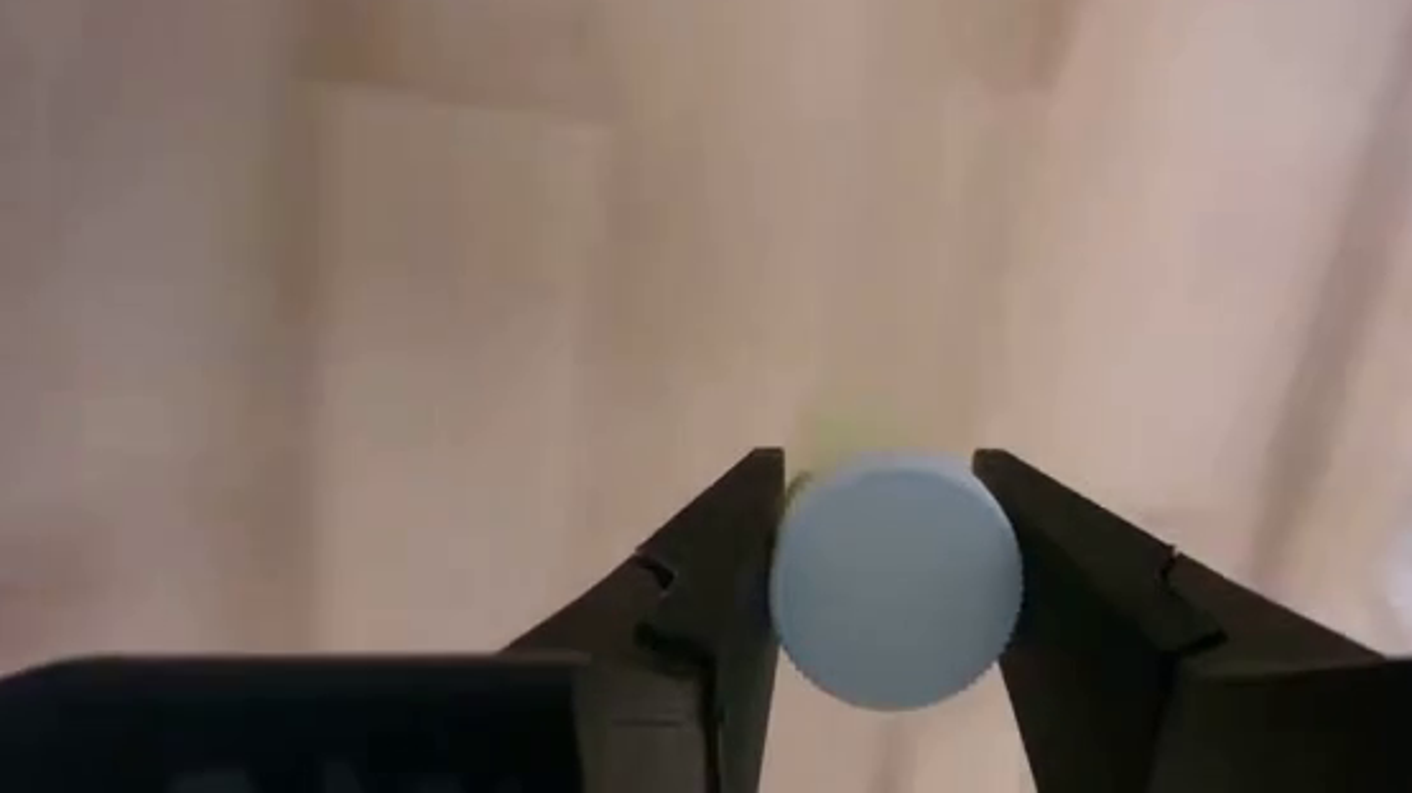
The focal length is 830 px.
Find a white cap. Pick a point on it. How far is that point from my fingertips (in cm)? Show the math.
Where the fingertips would meet: pixel (890, 477), depth ≈ 10.9 cm
White cap: pixel (898, 587), depth ≈ 8.1 cm
Forward = object depth − fingertip depth = 8.1 − 10.9 = -2.8 cm
Right of the fingertips ≈ -0.2 cm
Down from the fingertips ≈ 0.6 cm
Straight-line distance = √(forward² + right² + down²) = √((-2.8)² + (-0.2)² + 0.6²) = 2.9 cm
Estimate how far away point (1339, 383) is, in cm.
24.7
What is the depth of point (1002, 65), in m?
0.17
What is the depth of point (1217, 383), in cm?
22.3
